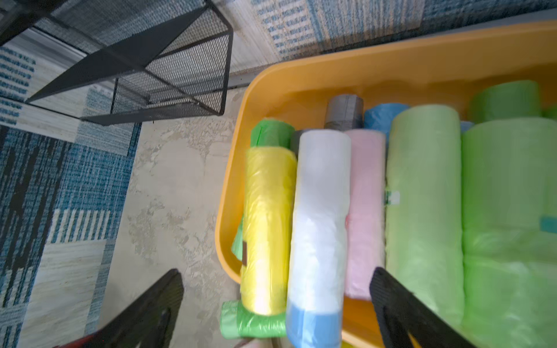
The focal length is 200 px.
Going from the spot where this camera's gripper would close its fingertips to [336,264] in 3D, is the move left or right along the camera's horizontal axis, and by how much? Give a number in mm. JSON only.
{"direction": "right", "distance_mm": 44}

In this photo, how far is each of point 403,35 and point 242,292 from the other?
1.159ft

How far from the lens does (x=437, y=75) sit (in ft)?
0.646

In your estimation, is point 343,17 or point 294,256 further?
point 343,17

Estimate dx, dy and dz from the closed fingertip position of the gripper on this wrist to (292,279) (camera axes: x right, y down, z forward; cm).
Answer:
(1.3, 2.4, 5.1)

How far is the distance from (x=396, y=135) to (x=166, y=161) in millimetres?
438

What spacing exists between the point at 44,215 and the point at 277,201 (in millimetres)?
556

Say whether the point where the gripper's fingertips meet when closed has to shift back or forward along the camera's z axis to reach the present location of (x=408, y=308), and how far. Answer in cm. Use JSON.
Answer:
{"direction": "back", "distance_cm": 2.4}

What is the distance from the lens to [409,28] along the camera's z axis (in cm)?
25.6

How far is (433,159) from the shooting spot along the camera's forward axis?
0.142m

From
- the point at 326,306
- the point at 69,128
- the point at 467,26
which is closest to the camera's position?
the point at 326,306

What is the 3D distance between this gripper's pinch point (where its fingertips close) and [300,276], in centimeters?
5.3

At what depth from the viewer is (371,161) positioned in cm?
16.4

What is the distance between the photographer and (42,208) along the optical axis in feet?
1.358

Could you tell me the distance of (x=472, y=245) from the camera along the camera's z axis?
0.132 m

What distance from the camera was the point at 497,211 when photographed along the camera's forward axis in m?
0.123

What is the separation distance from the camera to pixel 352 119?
8.42 inches

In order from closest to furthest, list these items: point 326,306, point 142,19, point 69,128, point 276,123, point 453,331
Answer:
point 453,331, point 326,306, point 276,123, point 142,19, point 69,128

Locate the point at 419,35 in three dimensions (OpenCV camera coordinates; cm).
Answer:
(19.5, -17.2, 26.2)

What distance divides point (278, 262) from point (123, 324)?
0.119 metres

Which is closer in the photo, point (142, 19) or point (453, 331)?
point (453, 331)

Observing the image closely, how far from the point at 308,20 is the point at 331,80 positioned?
0.100 meters

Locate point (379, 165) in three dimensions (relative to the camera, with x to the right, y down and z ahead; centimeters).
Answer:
(8.7, -0.6, 16.3)

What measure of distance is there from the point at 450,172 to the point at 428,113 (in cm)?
4.4

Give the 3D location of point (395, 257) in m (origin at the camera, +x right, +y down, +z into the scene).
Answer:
(0.089, 0.059, 0.144)

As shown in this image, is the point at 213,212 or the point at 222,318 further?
the point at 213,212

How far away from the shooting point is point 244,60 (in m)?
0.360
